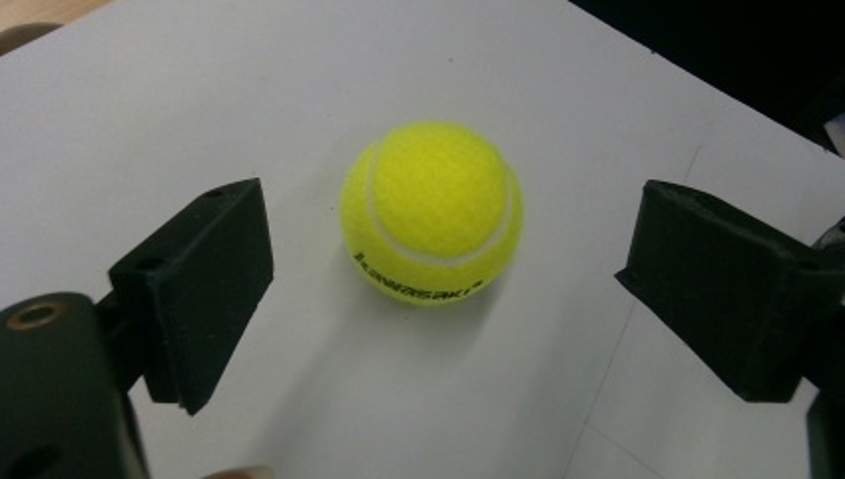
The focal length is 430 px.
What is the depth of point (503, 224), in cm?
14.2
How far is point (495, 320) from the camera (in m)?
0.19
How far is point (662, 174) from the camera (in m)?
0.25
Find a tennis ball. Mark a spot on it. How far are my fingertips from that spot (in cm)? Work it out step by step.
Where the fingertips would meet: at (441, 220), depth ≈ 10.8 cm
Tennis ball: at (429, 194), depth ≈ 13.2 cm
Ahead = object depth - fingertip depth = 13.2 - 10.8 = 2.4 cm
Right of the fingertips ≈ -0.3 cm
Down from the fingertips ≈ -0.9 cm
Distance = √(ahead² + right² + down²) = √(2.4² + (-0.3)² + (-0.9)²) = 2.6 cm
